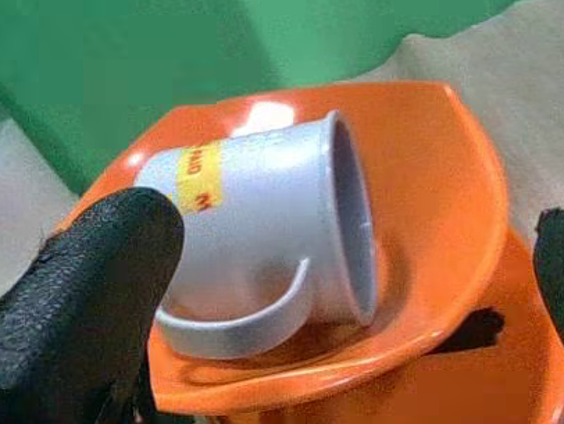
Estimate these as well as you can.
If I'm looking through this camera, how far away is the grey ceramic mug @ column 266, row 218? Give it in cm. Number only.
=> 19.9
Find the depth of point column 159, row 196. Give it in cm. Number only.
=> 9.8
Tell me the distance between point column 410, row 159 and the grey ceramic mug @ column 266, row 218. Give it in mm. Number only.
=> 84
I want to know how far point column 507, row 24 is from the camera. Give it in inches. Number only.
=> 15.1
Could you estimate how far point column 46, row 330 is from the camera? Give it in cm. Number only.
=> 6.4
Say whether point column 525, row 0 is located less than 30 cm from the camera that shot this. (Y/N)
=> N.
